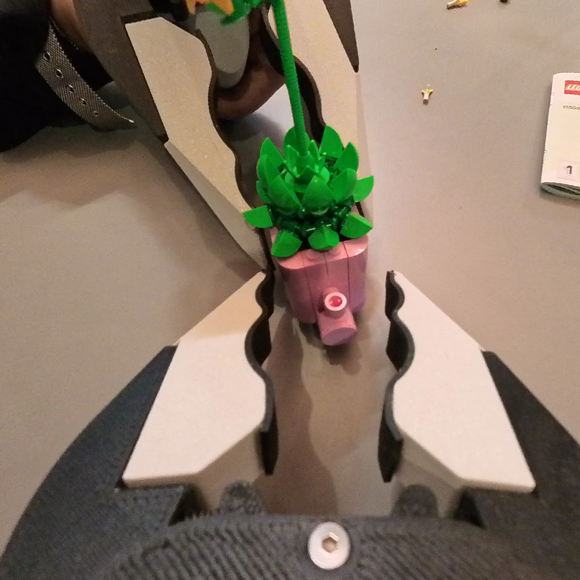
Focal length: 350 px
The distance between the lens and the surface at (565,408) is 5 in.
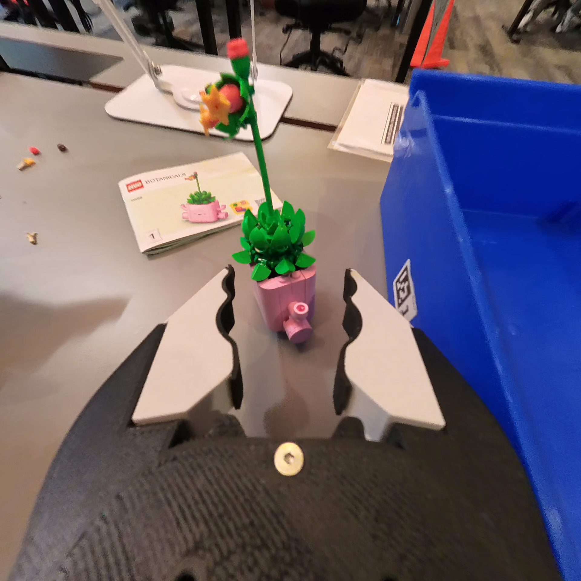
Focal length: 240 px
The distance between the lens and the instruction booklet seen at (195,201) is 9 in.
